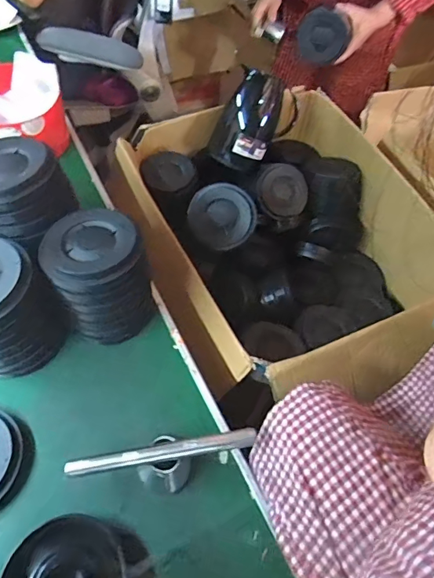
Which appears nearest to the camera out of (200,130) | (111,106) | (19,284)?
(19,284)

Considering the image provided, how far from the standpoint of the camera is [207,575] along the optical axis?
0.488m

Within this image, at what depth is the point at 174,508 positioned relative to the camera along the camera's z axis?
1.681 ft

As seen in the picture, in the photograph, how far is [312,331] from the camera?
833mm

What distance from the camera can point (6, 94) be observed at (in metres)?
0.787

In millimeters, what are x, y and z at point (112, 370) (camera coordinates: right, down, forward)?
(-140, 109, 599)

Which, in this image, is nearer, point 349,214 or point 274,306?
point 274,306

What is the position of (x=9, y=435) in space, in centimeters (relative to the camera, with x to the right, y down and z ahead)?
(-23.7, 16.7, 51.2)

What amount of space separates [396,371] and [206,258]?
1.263 ft

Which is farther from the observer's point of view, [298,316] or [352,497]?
[298,316]

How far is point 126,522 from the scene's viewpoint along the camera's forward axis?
49.7 cm

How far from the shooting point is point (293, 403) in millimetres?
522

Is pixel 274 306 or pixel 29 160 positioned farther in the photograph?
pixel 274 306

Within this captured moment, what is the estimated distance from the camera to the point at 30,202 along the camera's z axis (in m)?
0.528

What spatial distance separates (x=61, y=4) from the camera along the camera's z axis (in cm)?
108.8

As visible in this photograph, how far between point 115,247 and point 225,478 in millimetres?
302

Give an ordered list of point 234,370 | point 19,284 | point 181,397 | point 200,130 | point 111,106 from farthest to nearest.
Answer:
point 111,106 → point 200,130 → point 234,370 → point 181,397 → point 19,284

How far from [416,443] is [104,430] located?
42.4cm

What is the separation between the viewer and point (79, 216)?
0.549 metres

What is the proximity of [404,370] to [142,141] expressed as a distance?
0.678m

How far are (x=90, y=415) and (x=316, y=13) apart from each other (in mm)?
1125

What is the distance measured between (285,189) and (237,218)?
0.226m

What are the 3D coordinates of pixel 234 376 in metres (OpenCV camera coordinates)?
(0.027, 0.129, 0.661)
